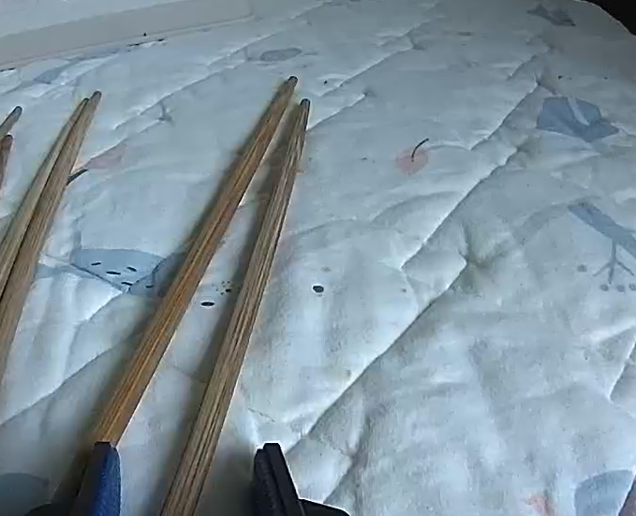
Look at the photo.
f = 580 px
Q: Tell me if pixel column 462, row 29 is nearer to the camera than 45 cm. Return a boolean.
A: true
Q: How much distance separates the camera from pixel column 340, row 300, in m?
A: 0.163
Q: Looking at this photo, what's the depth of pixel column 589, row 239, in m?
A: 0.184
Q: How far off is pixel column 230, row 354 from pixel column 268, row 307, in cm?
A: 2.1
